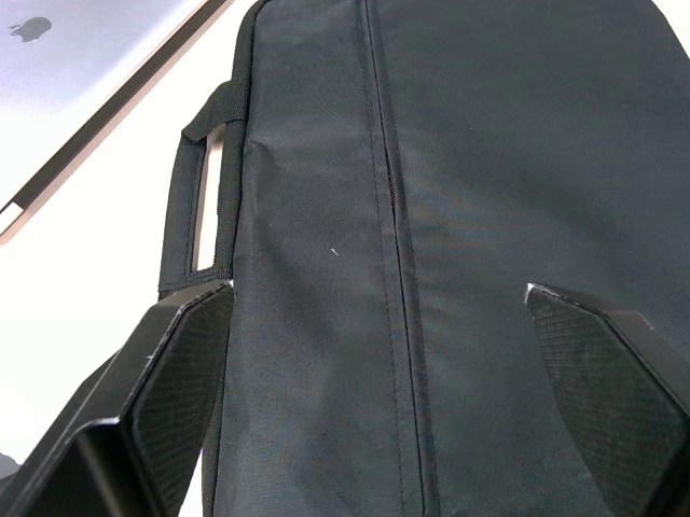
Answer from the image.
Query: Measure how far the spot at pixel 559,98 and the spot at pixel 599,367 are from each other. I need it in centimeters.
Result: 21.5 cm
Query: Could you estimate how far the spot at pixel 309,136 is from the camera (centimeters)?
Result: 25.2 cm
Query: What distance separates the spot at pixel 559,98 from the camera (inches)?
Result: 9.5 in
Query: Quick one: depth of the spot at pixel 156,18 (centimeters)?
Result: 32.4 cm
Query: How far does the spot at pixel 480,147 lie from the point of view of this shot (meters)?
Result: 0.231 m
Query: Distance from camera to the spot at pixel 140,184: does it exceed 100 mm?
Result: yes
